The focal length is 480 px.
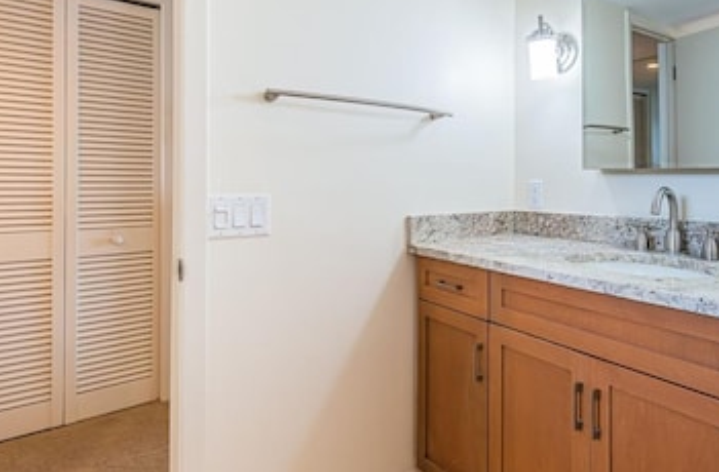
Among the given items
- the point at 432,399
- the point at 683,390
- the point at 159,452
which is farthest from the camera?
the point at 159,452

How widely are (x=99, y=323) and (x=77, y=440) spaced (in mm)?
515

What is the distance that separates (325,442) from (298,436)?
4.1 inches

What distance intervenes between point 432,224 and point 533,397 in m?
0.75

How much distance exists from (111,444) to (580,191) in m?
2.33

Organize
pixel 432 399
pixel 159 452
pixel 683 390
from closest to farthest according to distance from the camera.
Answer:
pixel 683 390 → pixel 432 399 → pixel 159 452

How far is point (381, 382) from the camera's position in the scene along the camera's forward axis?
6.10 feet

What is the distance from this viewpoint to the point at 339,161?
5.56ft

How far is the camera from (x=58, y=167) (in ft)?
8.48

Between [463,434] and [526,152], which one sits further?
[526,152]

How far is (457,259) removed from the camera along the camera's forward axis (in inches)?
64.1

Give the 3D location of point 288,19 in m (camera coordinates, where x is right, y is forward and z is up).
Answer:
(-0.21, 1.56, 0.70)

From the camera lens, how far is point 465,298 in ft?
5.36

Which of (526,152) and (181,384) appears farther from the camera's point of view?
(526,152)

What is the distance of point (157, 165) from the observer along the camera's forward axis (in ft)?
9.17

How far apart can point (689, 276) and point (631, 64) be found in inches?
33.8

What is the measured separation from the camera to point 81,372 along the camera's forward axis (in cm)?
274

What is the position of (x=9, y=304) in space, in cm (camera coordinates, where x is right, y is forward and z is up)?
(-151, 257, -28)

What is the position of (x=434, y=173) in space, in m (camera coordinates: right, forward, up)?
(0.32, 1.90, 0.26)

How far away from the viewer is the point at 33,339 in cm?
264

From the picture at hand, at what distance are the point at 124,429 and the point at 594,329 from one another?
2305 mm

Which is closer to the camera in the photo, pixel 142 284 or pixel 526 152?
pixel 526 152

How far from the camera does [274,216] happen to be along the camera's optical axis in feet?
5.29
